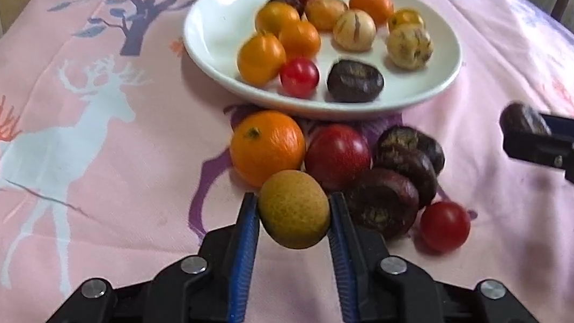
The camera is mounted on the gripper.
<question>At a constant speed, which of the red fruit @ (338,154) or the small yellow-brown round fruit @ (293,207) would the camera reach later if heading straight for it?</question>
<answer>the red fruit</answer>
<question>In a camera coordinate system whose z axis points into the scene, would the small yellow-brown round fruit @ (293,207) sit at a lower z than the red fruit @ (338,154)?</question>
<answer>yes</answer>
<question>With pixel columns counted from the left edge, is the centre column minus the small tomato @ (444,225)'s column negative or positive?</question>
<answer>negative</answer>
<question>If the picture were mirrored top-to-bottom, would the red fruit @ (338,154) then sit nearer the top edge than the small yellow-brown round fruit @ (293,207)?</question>
<answer>no</answer>
<question>If you crop this photo from the top edge downward, is the small tomato @ (444,225) the last of the two to be cut away, compared with the red fruit @ (338,154)?</question>
<answer>yes</answer>
<question>Which direction, right or left as seen by the camera, moves the small yellow-brown round fruit @ (293,207) horizontally farther from the small tomato @ (444,225)?</question>
<answer>left</answer>
